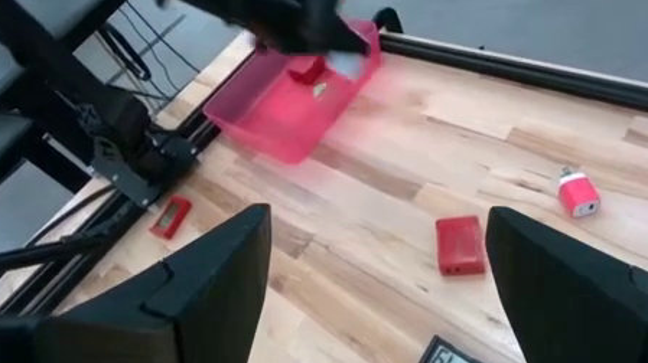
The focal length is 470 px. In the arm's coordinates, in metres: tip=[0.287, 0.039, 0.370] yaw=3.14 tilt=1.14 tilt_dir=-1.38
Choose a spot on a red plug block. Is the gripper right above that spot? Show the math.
Red plug block: pixel (459, 248)
Spot straight below the gripper: below the image
Gap right in the image: about -0.019 m
Gap up in the image: about 0.187 m
Image right, in the arm's axes = (cos(yaw), sin(yaw)) = (cos(3.14), sin(3.14)) = (-1.000, 0.002)
Image up, in the arm's axes = (-sin(yaw), cos(yaw)) = (-0.002, -1.000)
Move = gap right * image right + gap up * image up = -0.019 * (-1.000, 0.002) + 0.187 * (-0.002, -1.000) = (0.019, -0.187) m
New position = tip + move = (0.287, 0.039) + (0.019, -0.187) = (0.306, -0.148) m
Distance to move = sqrt(0.019^2 + (-0.187)^2) = 0.188 m
Lined up (within 0.02 m)? 0.188 >= 0.02, so no
